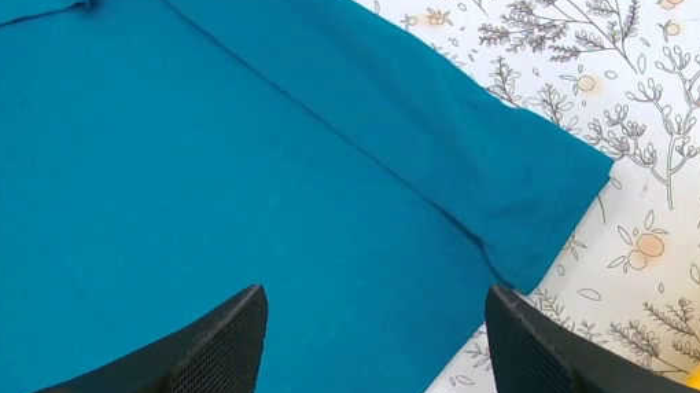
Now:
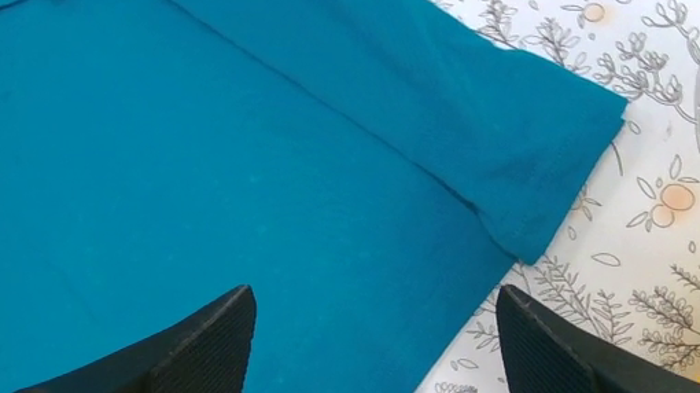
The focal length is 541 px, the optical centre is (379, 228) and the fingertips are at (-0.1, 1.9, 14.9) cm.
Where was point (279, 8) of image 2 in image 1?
[307, 50]
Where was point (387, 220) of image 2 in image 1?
[398, 247]
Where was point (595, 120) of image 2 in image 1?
[586, 174]
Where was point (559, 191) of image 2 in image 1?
[554, 233]
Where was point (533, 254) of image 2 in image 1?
[529, 286]
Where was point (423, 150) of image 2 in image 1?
[435, 188]
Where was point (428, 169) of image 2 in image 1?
[439, 205]
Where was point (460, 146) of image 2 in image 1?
[470, 187]
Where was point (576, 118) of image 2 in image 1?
[571, 171]
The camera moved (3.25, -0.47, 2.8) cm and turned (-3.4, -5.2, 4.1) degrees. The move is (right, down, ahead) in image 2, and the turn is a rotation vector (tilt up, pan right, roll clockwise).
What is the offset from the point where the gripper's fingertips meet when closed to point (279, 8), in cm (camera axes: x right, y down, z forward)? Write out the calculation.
Match in image 1: (307, 50)
Lens distortion: small
Without the rotation = (307, 50) rotated by (3.4, 5.2, -4.1) degrees = (342, 19)
Parallax in x = 342 - 279 = 63 px
Pixels from centre = 342 - 379 = -37 px
Depth = (focal length · move right - pixels from centre · move ahead) / parallax = (541 · 3.25 - (-37) · 2.8) / 63 = (1758.25 - (-103.6)) / 63 = 1861.85 / 63 = 29.6 cm
Right of the camera = (x - centre x) · depth / focal length = (279 - 379) · 29.6 / 541 = -5.5 cm
Down from the camera = (y - centre y) · depth / focal length = (8 - 228) · 29.6 / 541 = -12.0 cm
From the fingertips = (right, down, depth) - fingertips = (-5.5, -12.0, 29.6) - (-0.1, 1.9, 14.9) = (-5.4, -13.9, 14.7) cm
Between the fingers? no
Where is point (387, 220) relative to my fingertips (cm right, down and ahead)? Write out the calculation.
Match in image 1: (398, 247)
Lens distortion: small
Without the rotation = (398, 247) rotated by (3.4, 5.2, -4.1) degrees = (448, 212)
Parallax in x = 448 - 387 = 61 px
Pixels from centre = 448 - 379 = 69 px
Depth = (focal length · move right - pixels from centre · move ahead) / parallax = (541 · 3.25 - 69 · 2.8) / 61 = (1758.25 - 193.2) / 61 = 1565.05 / 61 = 25.7 cm
Right of the camera = (x - centre x) · depth / focal length = (387 - 379) · 25.7 / 541 = 0.4 cm
Down from the camera = (y - centre y) · depth / focal length = (220 - 228) · 25.7 / 541 = -0.4 cm
From the fingertips = (right, down, depth) - fingertips = (0.4, -0.4, 25.7) - (-0.1, 1.9, 14.9) = (0.5, -2.3, 10.8) cm
Between the fingers? no
